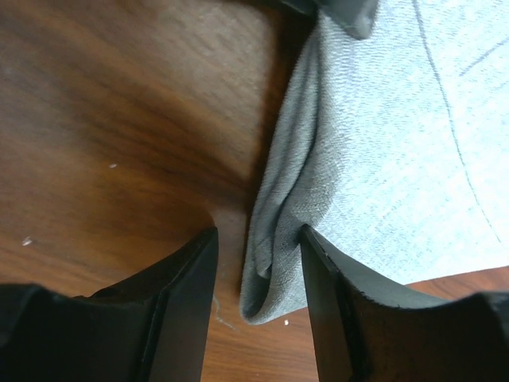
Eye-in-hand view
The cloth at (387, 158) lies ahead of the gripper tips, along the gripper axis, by 0.040 m.
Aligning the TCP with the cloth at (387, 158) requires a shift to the right.
